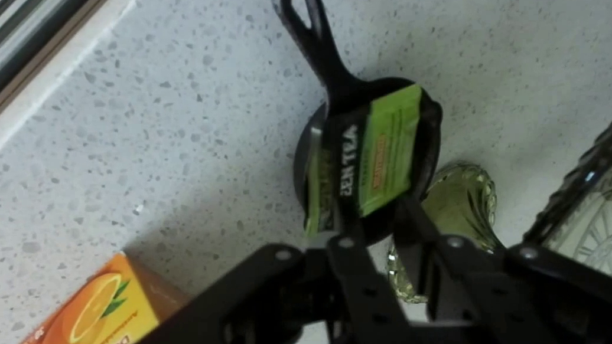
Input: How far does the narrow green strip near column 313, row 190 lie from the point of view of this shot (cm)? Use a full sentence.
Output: In camera coordinates, the narrow green strip near column 313, row 190 has a depth of 20 cm.
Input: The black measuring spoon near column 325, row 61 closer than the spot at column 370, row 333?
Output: No
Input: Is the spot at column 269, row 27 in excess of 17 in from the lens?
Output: No
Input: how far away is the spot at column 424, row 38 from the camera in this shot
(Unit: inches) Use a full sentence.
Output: In camera coordinates, the spot at column 424, row 38 has a depth of 10 in.
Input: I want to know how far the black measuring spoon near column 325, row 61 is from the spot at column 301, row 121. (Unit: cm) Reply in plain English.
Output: Straight-line distance, the black measuring spoon near column 325, row 61 to the spot at column 301, row 121: 4 cm.
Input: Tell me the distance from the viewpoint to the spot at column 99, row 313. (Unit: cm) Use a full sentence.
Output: Along the camera's viewing axis, the spot at column 99, row 313 is 16 cm out.
